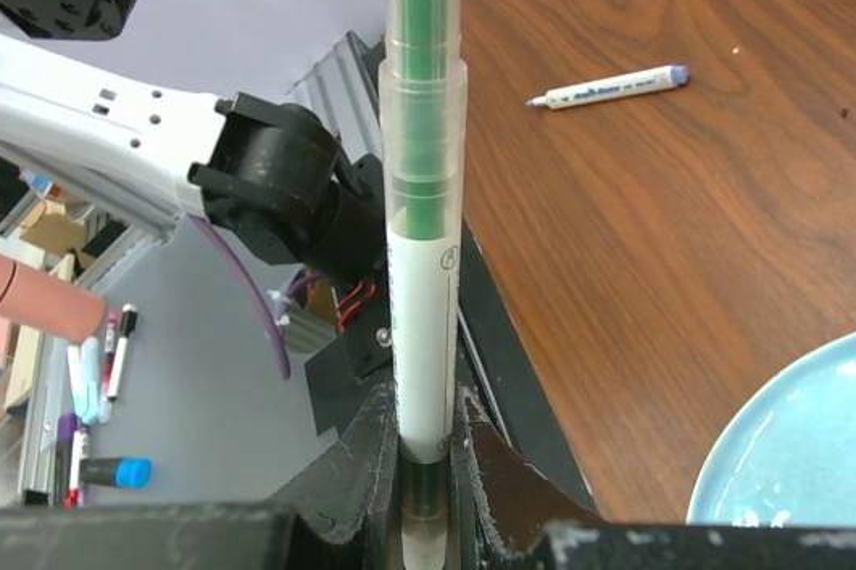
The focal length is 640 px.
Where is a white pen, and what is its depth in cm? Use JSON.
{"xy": [664, 78], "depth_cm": 38.1}
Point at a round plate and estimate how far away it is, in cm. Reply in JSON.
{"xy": [822, 445], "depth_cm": 26.0}
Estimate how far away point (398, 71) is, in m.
0.07
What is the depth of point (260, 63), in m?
0.65
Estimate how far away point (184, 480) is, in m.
0.53
